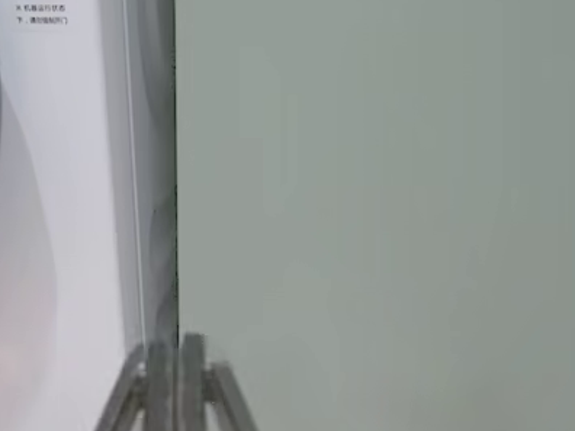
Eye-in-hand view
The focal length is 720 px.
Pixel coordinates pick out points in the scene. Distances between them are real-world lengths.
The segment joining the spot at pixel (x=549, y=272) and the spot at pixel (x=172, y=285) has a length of 0.246 metres.
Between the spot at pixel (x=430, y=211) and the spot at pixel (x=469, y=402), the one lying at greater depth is the spot at pixel (x=469, y=402).
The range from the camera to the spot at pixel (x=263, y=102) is 0.417 metres.
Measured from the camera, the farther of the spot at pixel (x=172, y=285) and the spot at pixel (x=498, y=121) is the spot at pixel (x=172, y=285).
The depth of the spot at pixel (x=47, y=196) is 0.439 metres.
